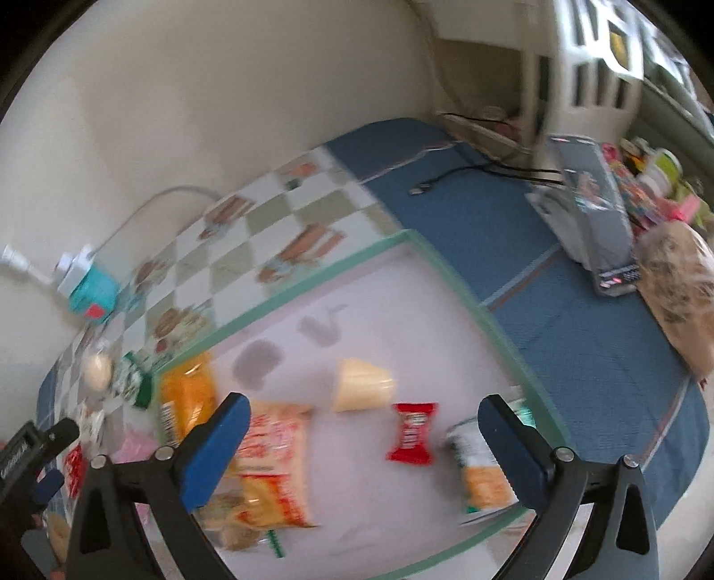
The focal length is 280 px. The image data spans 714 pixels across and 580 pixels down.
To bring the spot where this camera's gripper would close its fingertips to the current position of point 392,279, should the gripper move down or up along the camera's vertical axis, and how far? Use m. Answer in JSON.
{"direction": "up", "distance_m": 0.067}

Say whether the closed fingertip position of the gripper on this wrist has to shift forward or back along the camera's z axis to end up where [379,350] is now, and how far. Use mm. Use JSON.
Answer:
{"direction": "forward", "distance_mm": 84}

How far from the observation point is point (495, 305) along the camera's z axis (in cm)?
21.1

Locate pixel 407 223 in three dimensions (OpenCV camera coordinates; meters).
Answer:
(0.048, -0.095, 0.273)

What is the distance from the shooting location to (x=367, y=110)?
397 mm

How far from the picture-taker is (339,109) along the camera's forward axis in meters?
0.377

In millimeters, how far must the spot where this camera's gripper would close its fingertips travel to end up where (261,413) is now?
91

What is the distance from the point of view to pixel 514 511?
4.60 inches

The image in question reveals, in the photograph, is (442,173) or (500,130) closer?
(442,173)

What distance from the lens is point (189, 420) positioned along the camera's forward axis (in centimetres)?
17.5

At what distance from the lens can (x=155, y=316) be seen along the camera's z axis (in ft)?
0.997

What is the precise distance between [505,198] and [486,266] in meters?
0.110

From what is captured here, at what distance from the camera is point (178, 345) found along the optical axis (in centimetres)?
26.8

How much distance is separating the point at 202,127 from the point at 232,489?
465 mm

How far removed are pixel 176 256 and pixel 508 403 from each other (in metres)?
0.462

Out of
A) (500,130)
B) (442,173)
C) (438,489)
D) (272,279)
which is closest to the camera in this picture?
(438,489)

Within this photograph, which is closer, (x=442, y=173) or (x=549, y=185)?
(x=549, y=185)

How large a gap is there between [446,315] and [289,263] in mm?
169

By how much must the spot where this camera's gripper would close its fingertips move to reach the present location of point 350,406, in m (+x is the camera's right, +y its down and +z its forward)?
(-0.009, 0.023, 0.041)

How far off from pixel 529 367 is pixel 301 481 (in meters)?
0.183

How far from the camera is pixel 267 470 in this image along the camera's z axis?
14.5 cm

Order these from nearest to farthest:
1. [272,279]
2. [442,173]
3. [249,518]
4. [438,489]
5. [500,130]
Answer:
1. [249,518]
2. [438,489]
3. [272,279]
4. [442,173]
5. [500,130]

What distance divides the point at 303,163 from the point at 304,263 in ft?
0.681

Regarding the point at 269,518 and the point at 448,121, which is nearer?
the point at 269,518

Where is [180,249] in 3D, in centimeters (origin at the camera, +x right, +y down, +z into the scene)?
(-28.8, -10.4, 36.1)

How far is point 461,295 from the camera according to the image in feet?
0.643

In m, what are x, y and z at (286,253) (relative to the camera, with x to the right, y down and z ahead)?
(-0.083, -0.068, 0.290)
